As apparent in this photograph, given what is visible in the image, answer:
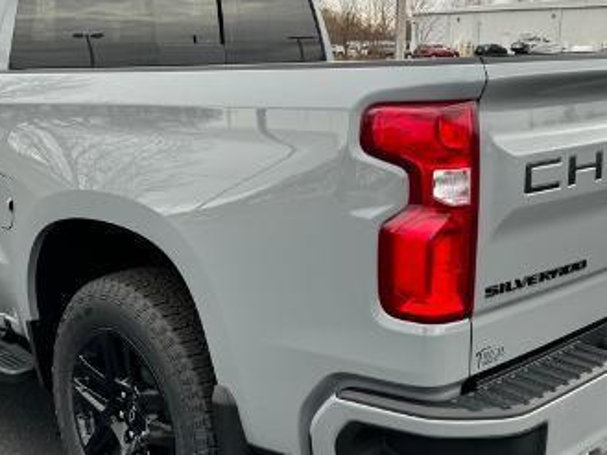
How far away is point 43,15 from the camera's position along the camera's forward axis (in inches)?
124

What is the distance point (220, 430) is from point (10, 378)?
43.3 inches

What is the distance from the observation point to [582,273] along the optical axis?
217 cm

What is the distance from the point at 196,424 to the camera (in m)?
2.28

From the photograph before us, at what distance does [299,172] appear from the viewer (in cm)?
195

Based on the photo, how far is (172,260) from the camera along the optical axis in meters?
2.28

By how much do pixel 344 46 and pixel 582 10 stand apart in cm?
3894

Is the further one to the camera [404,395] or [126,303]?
[126,303]

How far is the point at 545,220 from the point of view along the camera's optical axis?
1995mm

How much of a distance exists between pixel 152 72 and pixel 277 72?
0.50 meters

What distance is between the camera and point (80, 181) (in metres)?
2.52

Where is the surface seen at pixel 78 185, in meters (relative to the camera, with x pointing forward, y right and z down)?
(2.52, -0.68, -0.13)

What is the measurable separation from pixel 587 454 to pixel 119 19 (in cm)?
237

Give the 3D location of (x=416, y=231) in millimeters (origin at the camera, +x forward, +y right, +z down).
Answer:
(1798, 236, 8)

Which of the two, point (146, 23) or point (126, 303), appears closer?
point (126, 303)

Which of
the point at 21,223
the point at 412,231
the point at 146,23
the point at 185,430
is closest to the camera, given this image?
the point at 412,231

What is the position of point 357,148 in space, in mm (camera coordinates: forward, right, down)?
(1849, 115, -173)

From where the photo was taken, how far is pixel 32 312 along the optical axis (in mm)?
2889

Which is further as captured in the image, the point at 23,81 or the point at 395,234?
the point at 23,81

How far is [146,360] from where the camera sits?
2396 mm

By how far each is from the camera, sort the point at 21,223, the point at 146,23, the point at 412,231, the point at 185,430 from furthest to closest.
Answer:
the point at 146,23
the point at 21,223
the point at 185,430
the point at 412,231

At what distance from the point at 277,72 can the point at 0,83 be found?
1.31 meters

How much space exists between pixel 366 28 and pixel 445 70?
40.1m
